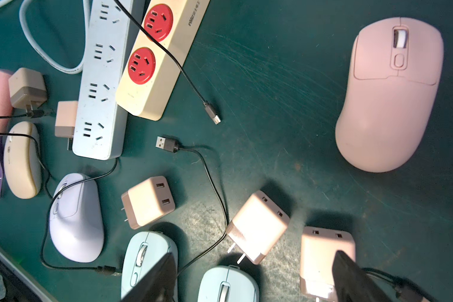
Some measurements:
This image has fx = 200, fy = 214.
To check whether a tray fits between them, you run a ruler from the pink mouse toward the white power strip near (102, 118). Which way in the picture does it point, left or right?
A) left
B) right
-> A
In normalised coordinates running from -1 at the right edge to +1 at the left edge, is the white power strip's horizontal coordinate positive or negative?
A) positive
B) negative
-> A
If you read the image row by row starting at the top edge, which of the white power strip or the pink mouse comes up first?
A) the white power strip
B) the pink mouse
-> B
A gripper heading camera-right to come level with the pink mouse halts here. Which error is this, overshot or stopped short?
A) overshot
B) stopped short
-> B
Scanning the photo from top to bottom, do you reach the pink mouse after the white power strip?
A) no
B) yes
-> A
